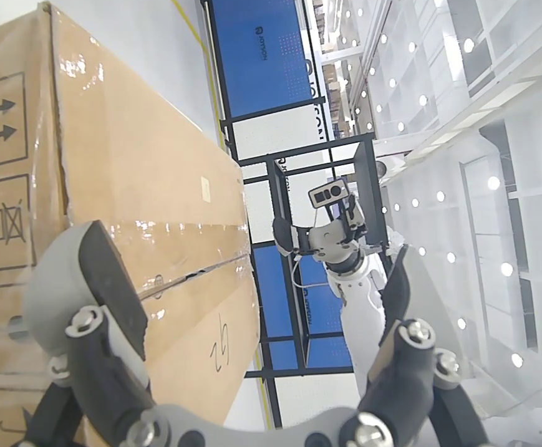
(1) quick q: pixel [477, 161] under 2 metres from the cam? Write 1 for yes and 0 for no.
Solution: 0
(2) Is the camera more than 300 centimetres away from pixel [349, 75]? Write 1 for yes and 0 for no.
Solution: 1
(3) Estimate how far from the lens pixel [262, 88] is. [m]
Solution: 3.253
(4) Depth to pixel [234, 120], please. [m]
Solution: 3.307
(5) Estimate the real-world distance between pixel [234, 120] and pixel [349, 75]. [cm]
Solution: 302.4
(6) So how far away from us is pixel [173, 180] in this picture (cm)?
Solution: 19.5
